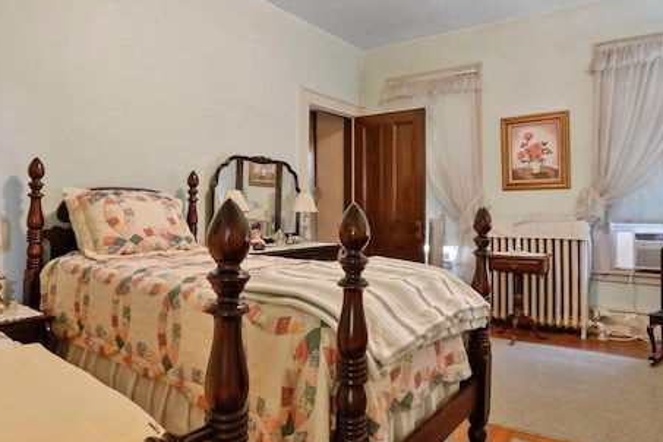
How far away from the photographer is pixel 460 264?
4613 mm

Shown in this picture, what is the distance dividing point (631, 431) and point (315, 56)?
12.7ft

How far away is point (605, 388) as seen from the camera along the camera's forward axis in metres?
2.83

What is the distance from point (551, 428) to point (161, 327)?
1.96 m

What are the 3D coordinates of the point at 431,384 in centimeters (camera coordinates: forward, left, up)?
(166, -36, -59)

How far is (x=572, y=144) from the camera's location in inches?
162

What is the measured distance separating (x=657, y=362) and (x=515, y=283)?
1203mm

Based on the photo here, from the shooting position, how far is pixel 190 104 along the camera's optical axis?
3361mm

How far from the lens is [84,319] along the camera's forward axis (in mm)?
2097

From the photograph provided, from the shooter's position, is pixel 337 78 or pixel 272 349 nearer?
pixel 272 349

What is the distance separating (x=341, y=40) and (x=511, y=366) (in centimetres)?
359

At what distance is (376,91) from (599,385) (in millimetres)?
3566

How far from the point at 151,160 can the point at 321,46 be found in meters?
2.33

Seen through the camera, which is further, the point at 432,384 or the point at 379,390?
the point at 432,384

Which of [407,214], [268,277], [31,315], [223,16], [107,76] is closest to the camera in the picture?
[268,277]

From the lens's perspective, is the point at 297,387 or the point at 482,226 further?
the point at 482,226

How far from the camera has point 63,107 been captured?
263 cm

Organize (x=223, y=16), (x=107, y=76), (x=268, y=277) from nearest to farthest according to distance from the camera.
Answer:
(x=268, y=277)
(x=107, y=76)
(x=223, y=16)

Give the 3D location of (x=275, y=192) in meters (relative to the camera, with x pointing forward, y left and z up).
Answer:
(4.11, 0.51, 0.26)

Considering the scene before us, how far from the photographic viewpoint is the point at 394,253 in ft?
15.3

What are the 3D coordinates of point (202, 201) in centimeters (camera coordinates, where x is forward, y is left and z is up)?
(350, 101, 16)

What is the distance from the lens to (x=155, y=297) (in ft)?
5.78

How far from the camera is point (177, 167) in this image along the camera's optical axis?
329 centimetres
